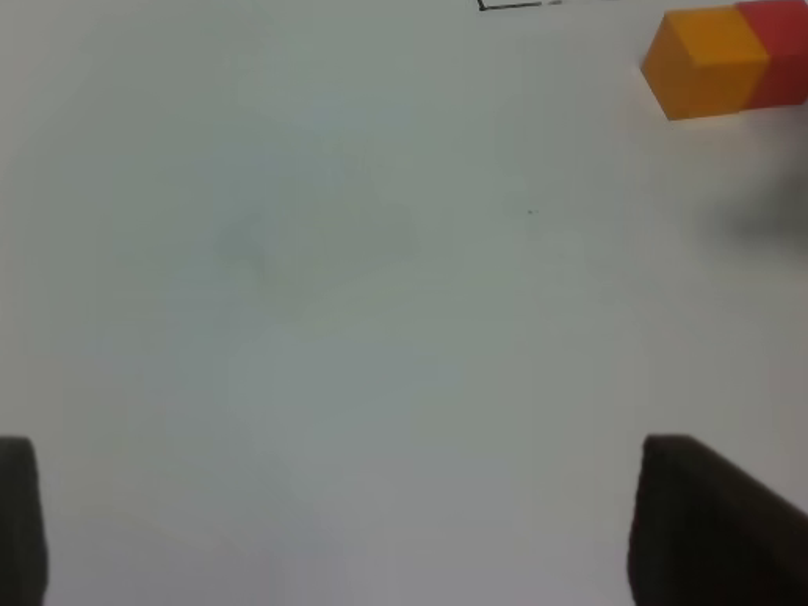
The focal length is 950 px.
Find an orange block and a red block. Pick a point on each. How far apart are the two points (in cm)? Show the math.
Orange block: pixel (708, 61), depth ≈ 46.0 cm
Red block: pixel (780, 22), depth ≈ 47.6 cm
Gap in the image plane ≈ 4.7 cm
Depth gap = 47.6 − 46.0 = 1.6 cm
Straight-line distance = √(gap in the image plane² + depth gap²) = √(4.7² + 1.6²) = 5.0 cm
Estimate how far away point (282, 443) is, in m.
0.376
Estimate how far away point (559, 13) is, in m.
0.532
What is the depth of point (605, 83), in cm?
50.0
